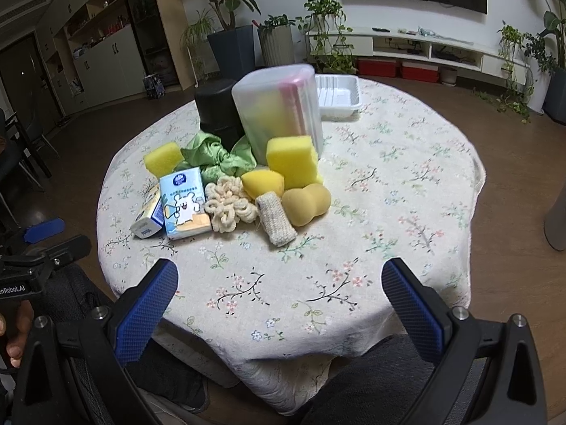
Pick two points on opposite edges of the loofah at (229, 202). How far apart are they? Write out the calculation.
True size ≈ 4.7 cm
Opposite edges: (208, 213), (246, 194)
Size in pixels = √((246 − 208)² + (213 − 194)²) = 42 px
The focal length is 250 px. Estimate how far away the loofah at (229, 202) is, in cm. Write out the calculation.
Distance = focal length × true size ÷ size in pixels = 250 × 4.7 ÷ 42 = 28.0 cm
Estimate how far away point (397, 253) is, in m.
0.223
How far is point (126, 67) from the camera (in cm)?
238.3
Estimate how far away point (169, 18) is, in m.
1.937
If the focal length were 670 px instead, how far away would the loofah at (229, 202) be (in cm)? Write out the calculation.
Distance = focal length × true size ÷ size in pixels = 670 × 4.7 ÷ 42 = 75.0 cm
